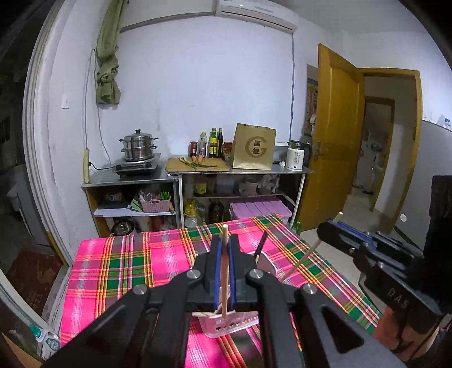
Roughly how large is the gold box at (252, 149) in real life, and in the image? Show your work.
Physical size ≈ 31.9 cm
Edge pixels: (250, 169), (256, 125)
Size in pixels = √((256 - 250)² + (169 - 125)²) = 44 px
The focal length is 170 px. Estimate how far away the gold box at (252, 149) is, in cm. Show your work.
Depth = focal length · physical size / size in pixels = 170 · 31.9 / 44 = 123.2 cm
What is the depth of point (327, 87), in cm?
112.8
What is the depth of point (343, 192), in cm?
175.1
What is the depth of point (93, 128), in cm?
101.4
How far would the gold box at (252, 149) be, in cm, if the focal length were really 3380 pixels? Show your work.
Depth = focal length · physical size / size in pixels = 3380 · 31.9 / 44 = 2450.5 cm
